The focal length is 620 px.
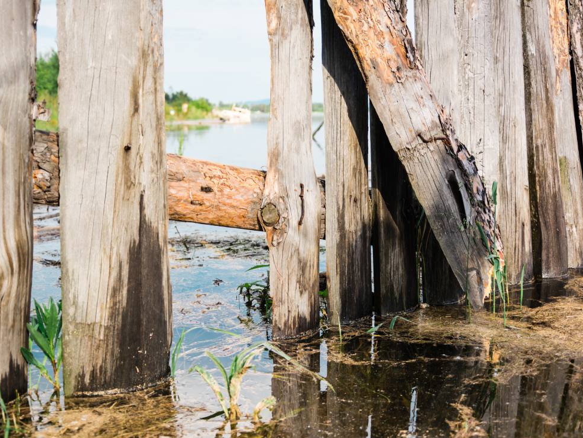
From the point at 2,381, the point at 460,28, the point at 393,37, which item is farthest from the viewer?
the point at 460,28

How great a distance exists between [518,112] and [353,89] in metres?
1.31

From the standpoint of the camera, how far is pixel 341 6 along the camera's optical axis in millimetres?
3000

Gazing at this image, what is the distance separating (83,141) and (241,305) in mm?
1883

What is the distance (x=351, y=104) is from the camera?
3.33 meters

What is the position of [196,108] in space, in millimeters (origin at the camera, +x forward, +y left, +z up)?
(27121, 4120, 4795)

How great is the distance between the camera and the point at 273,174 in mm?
3120

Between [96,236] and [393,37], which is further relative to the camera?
[393,37]

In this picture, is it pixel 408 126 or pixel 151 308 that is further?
pixel 408 126

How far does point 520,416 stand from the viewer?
2.29 m

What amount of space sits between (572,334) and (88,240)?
241 cm

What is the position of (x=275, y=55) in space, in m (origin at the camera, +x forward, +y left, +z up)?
(3.05, 0.08, 0.80)

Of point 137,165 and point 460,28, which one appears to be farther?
point 460,28

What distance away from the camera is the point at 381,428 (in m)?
2.25

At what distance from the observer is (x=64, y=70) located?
8.05 ft

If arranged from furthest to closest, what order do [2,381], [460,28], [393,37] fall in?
[460,28] > [393,37] > [2,381]

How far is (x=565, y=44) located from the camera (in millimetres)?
4356

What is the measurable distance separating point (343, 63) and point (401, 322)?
1.45m

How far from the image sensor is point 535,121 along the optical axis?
4.14 meters

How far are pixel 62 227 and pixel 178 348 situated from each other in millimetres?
694

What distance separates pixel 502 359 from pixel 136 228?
1.75m

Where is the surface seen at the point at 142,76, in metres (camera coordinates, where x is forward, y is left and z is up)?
(2.54, 0.61, 0.58)

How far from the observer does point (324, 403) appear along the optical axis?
2.50 metres
